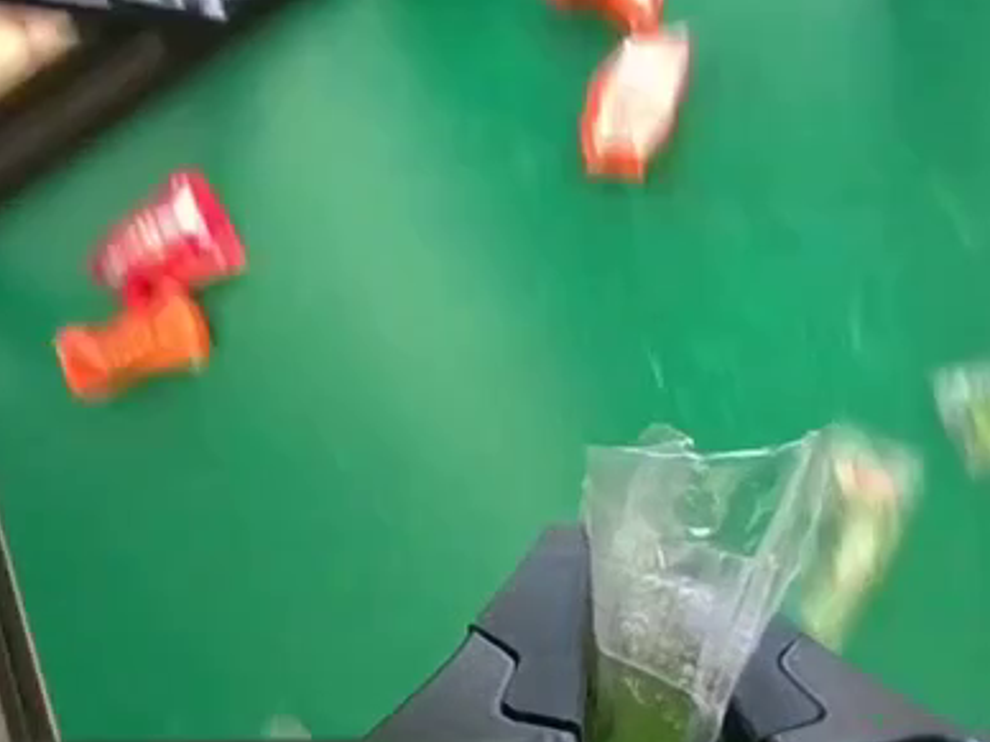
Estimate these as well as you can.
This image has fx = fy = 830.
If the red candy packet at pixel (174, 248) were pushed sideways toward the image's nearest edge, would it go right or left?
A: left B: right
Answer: A
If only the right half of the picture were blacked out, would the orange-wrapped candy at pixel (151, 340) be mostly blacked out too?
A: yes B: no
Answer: B
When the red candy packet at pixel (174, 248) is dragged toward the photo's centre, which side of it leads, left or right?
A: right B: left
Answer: A
